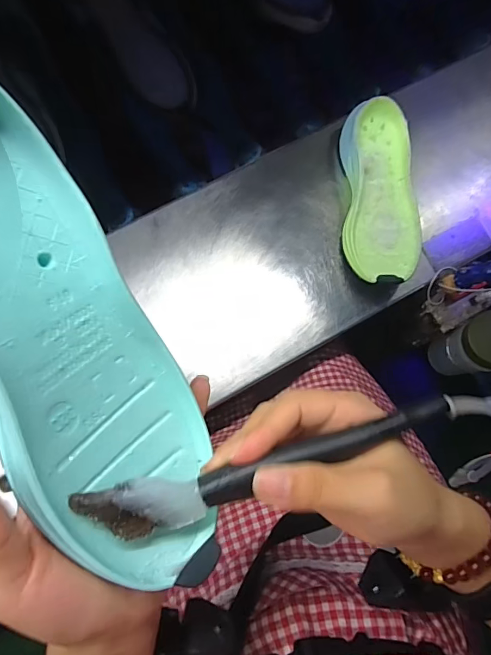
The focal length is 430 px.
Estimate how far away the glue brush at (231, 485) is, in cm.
19.5
